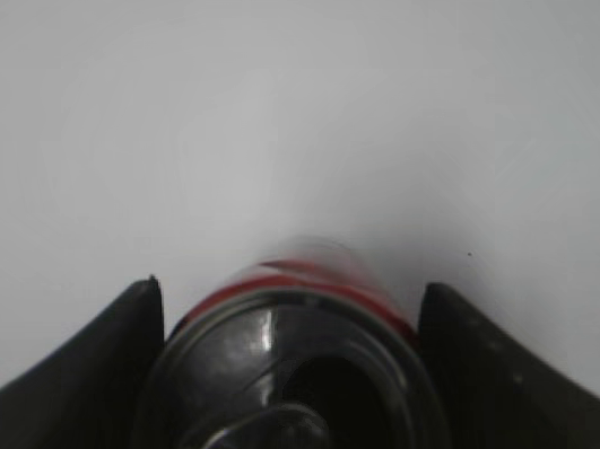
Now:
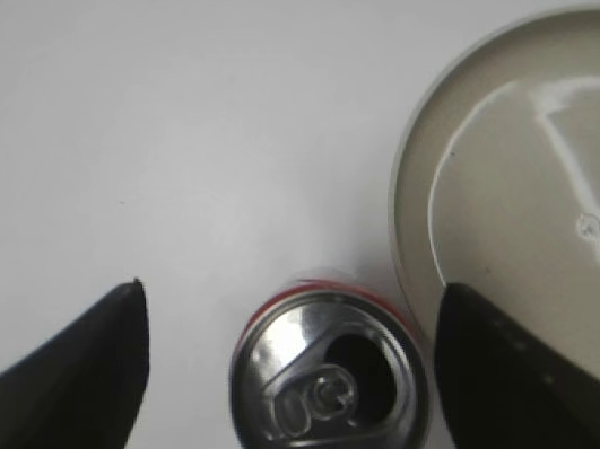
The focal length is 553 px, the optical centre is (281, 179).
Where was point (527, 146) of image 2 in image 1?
out of view
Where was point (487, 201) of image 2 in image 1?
out of view
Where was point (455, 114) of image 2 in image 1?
out of view
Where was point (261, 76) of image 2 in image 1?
out of view
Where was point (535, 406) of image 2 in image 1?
on the gripper
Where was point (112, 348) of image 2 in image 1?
on the gripper
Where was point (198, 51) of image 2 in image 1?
out of view
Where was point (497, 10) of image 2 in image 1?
out of view
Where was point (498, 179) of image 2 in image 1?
out of view
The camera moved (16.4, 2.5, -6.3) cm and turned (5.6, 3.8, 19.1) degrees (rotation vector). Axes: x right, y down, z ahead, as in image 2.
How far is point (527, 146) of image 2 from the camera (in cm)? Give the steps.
Same point in image 1: out of view, so can't triangulate
Depth by eye ≈ 25.1 cm
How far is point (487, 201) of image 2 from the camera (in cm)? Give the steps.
Same point in image 1: out of view, so can't triangulate
Depth by eye ≈ 25.0 cm
